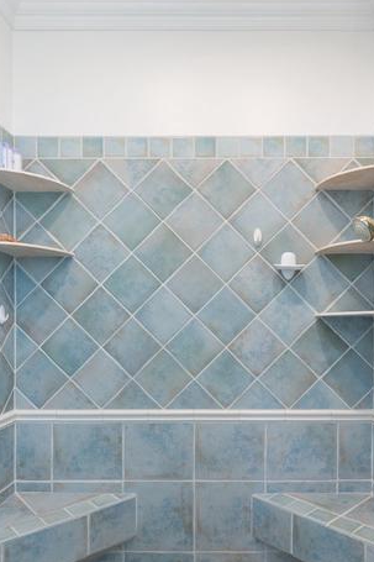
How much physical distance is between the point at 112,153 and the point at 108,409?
47.3 inches

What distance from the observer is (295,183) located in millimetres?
2268

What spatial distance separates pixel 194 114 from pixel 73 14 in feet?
2.36

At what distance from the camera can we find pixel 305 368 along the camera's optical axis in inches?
86.2

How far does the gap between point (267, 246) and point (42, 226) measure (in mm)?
1061

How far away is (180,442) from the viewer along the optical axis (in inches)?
86.2

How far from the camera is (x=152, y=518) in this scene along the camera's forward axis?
2.15 meters

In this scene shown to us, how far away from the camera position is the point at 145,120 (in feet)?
7.75

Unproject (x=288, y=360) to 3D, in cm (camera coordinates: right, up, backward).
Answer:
(48, -38, -220)

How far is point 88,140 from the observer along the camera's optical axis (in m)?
2.37

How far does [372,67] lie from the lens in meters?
2.32

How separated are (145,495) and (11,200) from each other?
151cm

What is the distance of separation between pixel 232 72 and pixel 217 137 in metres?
0.32

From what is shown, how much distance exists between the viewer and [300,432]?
2.15 metres

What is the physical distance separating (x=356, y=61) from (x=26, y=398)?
2.23 meters

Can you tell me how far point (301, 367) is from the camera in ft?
7.19

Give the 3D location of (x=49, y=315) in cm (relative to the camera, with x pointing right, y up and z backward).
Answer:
(-64, -17, -230)

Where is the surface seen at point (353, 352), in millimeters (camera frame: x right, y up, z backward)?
(789, -341, -2187)
